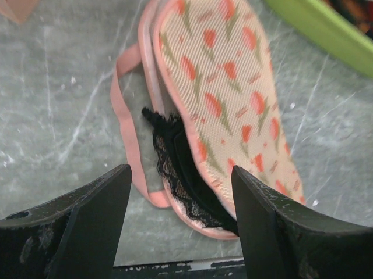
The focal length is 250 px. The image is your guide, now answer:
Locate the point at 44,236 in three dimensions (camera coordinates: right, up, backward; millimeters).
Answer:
(-35, -24, -62)

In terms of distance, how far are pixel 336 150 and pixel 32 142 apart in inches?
17.33

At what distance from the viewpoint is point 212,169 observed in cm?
24.0

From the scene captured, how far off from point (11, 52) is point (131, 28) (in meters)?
0.132

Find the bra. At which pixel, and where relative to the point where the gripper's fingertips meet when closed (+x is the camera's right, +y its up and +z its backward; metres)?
(178, 168), offset (-0.005, -0.013, -0.118)

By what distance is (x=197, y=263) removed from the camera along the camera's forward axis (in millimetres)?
324

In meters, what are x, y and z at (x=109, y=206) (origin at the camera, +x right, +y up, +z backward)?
(-0.034, -0.029, -0.111)

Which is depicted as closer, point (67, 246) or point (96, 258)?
point (67, 246)

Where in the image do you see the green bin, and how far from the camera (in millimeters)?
(347,46), 360 millimeters

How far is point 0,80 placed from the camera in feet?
0.853

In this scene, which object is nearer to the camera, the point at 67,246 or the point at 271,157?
the point at 67,246

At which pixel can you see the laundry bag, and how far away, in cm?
[224, 87], 29.5 cm

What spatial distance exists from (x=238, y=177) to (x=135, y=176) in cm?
19.1

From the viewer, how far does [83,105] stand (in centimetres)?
28.6

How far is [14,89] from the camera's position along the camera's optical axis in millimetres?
264

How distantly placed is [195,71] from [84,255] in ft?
0.743

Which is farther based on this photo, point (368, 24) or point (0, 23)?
point (368, 24)

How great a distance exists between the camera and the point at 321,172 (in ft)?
1.311

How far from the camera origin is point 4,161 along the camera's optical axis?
259 mm

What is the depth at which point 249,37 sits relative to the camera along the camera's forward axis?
31.8cm
